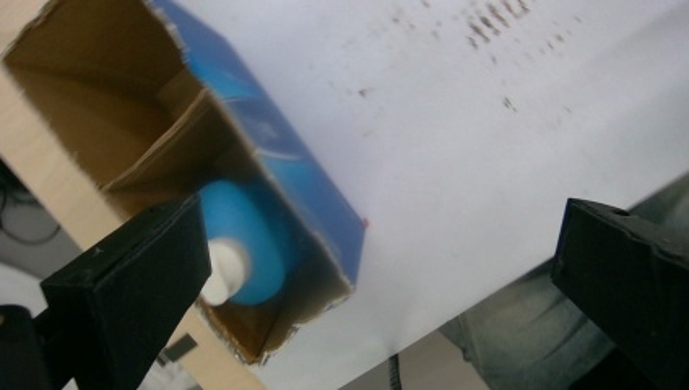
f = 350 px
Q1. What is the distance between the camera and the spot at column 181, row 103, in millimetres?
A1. 367

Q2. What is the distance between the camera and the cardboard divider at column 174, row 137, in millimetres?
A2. 233

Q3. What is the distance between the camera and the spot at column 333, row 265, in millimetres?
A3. 218

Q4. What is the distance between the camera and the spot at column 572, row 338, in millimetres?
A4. 485

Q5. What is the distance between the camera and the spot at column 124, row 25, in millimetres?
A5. 263

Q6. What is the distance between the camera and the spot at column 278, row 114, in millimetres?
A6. 348

